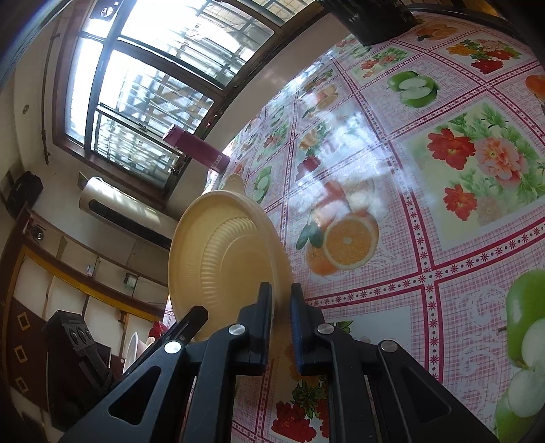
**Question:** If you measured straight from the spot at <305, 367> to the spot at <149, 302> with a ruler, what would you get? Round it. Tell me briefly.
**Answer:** roughly 227 cm

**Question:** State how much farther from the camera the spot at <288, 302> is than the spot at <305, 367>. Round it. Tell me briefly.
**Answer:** Around 4 cm deeper.

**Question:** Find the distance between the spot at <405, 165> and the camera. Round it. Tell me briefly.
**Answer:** Roughly 13 cm from the viewpoint.

